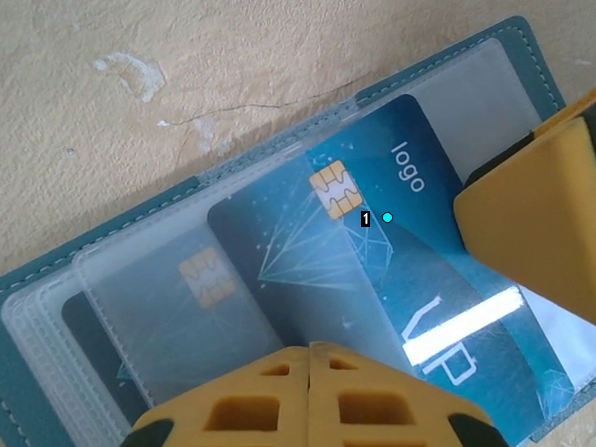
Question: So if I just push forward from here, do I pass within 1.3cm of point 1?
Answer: No

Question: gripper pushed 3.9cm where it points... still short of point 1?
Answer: No

